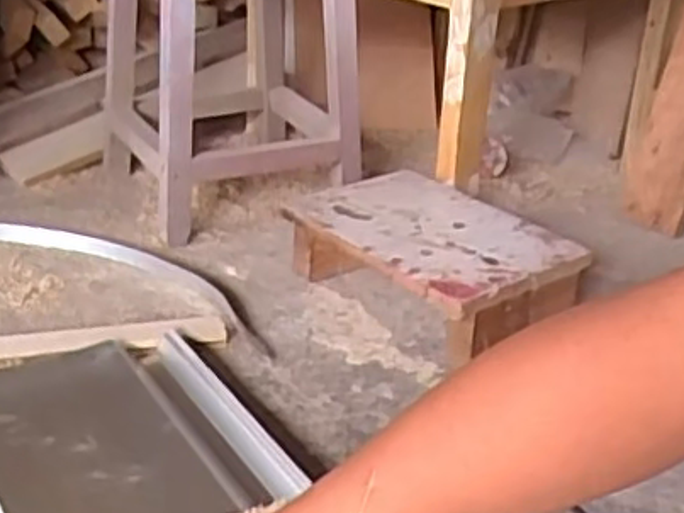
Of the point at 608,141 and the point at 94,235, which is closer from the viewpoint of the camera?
the point at 94,235

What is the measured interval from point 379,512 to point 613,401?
0.118 m

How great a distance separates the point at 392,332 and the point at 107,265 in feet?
1.300

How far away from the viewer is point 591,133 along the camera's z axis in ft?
5.609

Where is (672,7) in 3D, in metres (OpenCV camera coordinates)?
(0.518, -0.390, 1.517)

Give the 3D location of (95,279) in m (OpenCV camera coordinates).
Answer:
(-0.317, 0.030, 1.223)

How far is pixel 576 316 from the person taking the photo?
0.417 meters

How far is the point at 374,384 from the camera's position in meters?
1.025

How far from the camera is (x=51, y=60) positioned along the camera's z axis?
1906 millimetres

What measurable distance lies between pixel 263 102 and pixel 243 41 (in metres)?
0.219

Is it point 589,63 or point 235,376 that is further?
point 589,63

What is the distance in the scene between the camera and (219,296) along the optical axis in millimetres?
1185

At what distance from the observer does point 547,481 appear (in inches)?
16.51

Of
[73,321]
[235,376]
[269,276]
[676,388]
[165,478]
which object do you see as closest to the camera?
[676,388]

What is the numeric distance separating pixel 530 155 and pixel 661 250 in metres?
0.374

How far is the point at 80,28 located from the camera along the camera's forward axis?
1850 mm

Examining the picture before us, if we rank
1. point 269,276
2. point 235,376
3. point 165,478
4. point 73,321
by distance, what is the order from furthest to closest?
point 269,276
point 73,321
point 235,376
point 165,478

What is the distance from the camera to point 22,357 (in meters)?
1.012

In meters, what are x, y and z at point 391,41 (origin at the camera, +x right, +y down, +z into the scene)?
(0.088, -0.386, 1.723)

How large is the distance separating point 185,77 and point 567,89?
88.8 centimetres

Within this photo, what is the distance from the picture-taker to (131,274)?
1244 mm

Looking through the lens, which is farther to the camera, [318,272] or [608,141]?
[608,141]

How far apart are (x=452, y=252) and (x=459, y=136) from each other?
279 mm
